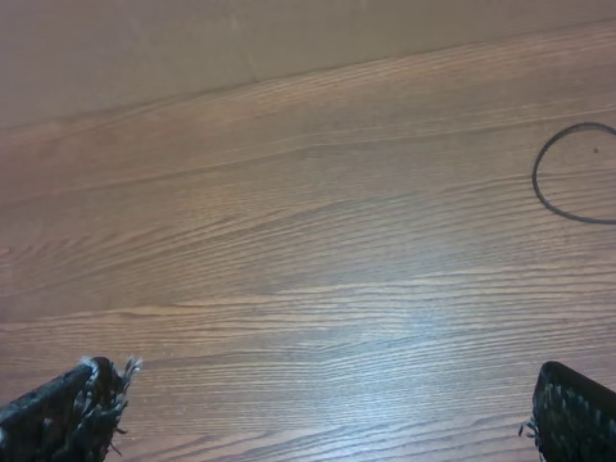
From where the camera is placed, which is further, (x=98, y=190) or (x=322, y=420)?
(x=98, y=190)

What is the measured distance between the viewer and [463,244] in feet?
1.68

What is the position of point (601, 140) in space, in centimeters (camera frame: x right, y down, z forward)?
(39.4, -12.1, 52.9)

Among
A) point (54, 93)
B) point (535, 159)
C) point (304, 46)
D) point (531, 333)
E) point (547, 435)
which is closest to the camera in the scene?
point (547, 435)

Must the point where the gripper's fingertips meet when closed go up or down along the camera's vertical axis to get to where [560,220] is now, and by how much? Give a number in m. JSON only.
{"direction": "up", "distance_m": 0.048}

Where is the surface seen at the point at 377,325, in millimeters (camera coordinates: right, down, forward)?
(85, 113, 496)

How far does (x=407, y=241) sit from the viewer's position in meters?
0.53

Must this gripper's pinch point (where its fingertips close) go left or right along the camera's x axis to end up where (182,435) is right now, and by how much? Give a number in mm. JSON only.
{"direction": "left", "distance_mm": 151}

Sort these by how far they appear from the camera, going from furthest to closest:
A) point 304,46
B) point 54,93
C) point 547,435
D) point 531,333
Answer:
point 54,93 > point 304,46 > point 531,333 > point 547,435

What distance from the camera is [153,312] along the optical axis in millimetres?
572

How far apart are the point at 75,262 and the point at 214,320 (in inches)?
9.95

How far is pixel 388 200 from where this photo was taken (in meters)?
0.56

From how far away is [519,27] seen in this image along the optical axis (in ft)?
2.04

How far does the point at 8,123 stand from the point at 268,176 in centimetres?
53.9

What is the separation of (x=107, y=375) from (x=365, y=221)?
0.49m

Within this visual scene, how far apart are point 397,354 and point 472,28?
505 millimetres

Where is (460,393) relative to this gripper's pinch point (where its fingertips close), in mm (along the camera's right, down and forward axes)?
(161, 143, 349)

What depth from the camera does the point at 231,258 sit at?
1.905ft

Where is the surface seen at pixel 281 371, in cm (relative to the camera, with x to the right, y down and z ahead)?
(-3.0, 16.8, 50.0)

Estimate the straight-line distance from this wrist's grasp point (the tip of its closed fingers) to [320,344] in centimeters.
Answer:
42.1

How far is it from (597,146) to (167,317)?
0.62 m

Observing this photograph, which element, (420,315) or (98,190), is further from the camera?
(98,190)

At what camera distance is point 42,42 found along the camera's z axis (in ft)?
2.12

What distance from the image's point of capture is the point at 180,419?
0.50 meters

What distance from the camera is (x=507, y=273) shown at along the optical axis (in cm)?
48.5

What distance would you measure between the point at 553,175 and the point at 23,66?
81.3 cm

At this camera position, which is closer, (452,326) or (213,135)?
(452,326)
